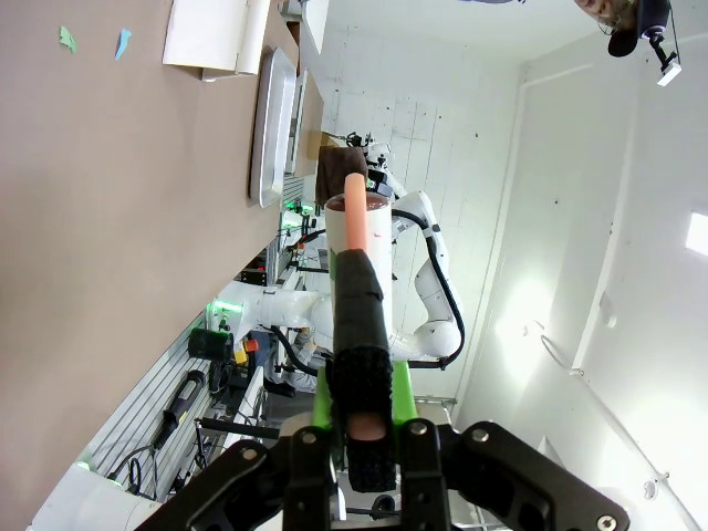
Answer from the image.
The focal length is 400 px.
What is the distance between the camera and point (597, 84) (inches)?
Approx. 92.2 inches
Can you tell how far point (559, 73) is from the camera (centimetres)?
Approx. 294.0 centimetres
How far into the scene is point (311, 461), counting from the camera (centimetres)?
Approx. 9.5 centimetres
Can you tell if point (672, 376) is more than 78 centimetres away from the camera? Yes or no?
Yes
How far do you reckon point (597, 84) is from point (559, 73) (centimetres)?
Approx. 72.8 centimetres
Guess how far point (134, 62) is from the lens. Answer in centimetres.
Approx. 28.7 centimetres
